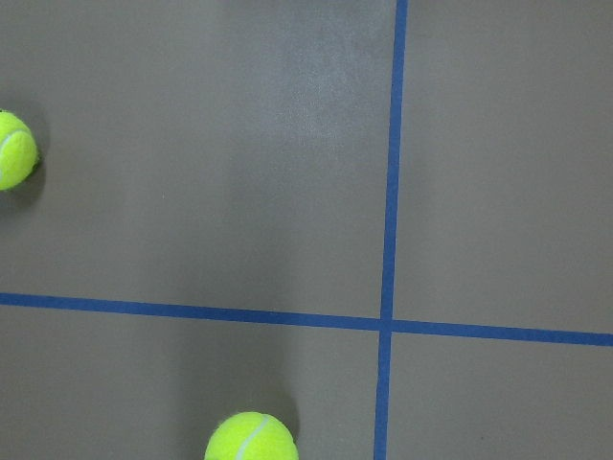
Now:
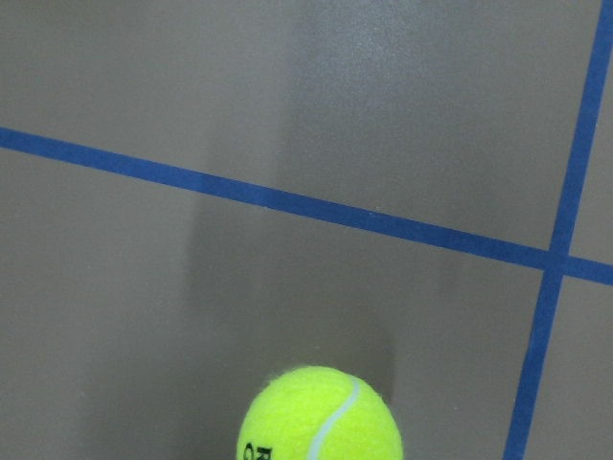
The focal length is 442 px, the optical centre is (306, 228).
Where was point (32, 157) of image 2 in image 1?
[65, 311]
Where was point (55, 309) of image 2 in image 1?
[88, 401]
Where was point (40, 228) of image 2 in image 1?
[75, 353]
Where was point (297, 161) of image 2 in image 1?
[223, 288]
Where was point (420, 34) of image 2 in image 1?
[284, 202]
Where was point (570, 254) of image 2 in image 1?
[393, 318]
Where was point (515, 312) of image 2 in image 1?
[366, 359]
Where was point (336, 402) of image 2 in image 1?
[251, 430]
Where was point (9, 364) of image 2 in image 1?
[64, 441]
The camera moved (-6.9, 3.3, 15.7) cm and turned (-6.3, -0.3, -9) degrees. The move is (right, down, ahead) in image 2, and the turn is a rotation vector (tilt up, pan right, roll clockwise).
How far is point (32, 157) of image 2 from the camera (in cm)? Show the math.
In image 1: (65, 311)
Lens distortion: small
Without the rotation = (65, 311) rotated by (6.3, 0.3, 9) degrees = (64, 224)
Parallax in y = 224 - 157 = 67 px
Pixels from centre = 224 - 228 = -4 px
Depth = (focal length * move down - pixels from centre * move ahead) / parallax = (442 * 3.3 - (-4) * 15.7) / 67 = (1458.6 - (-62.8)) / 67 = 1521.4 / 67 = 22.7 cm
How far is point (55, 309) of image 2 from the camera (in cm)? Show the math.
In image 1: (88, 401)
Lens distortion: small
Without the rotation = (88, 401) rotated by (6.3, 0.3, 9) degrees = (78, 313)
Parallax in x = 78 - 55 = 23 px
Pixels from centre = 78 - 306 = -228 px
Depth = (focal length * move right - pixels from centre * move ahead) / parallax = (442 * (-6.9) - (-228) * 15.7) / 23 = (-3049.8 - (-3579.6)) / 23 = 529.8 / 23 = 23.0 cm
